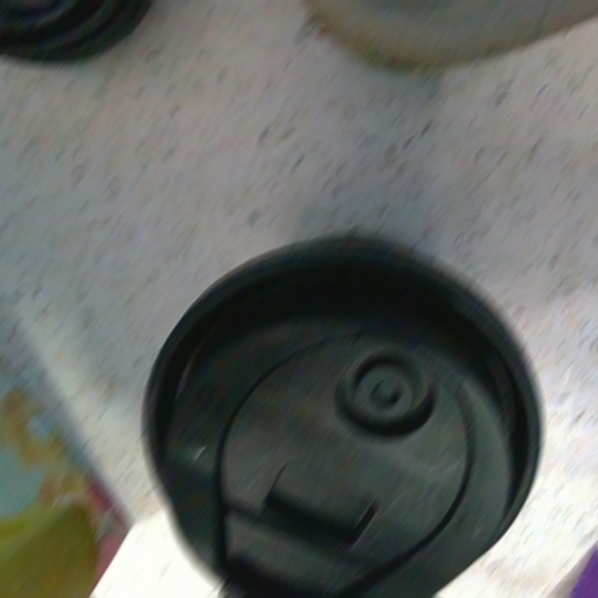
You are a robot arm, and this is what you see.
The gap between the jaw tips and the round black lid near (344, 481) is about 1.7 centimetres.
